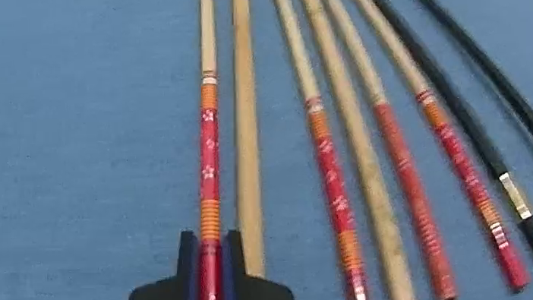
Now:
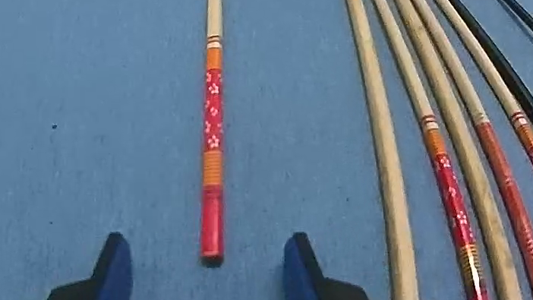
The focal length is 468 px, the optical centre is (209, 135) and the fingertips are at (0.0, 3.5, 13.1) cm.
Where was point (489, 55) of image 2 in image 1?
[400, 35]
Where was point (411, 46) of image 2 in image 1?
[307, 30]
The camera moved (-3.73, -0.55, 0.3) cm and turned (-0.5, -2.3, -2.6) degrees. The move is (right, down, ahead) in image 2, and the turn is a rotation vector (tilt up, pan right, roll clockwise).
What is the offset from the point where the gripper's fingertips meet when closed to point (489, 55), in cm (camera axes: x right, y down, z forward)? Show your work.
In image 1: (400, 35)
Lens distortion: too large to triangulate
Depth by eye ≈ 20.0 cm
Right of the camera ≈ 13.9 cm
Down from the camera ≈ -4.0 cm
Offset = (right, down, depth) - fingertips = (13.9, -4.0, 20.0) - (0.0, 3.5, 13.1) = (13.9, -7.5, 6.9) cm
If I closed now, would that point be between the fingertips? no
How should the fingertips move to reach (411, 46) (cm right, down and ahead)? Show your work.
In image 1: (307, 30)
Lens distortion: too large to triangulate
Depth by eye ≈ 19.7 cm
Right of the camera ≈ 9.2 cm
Down from the camera ≈ -4.1 cm
Offset = (right, down, depth) - fingertips = (9.2, -4.1, 19.7) - (0.0, 3.5, 13.1) = (9.2, -7.6, 6.6) cm
If I closed now, would that point be between the fingertips? no
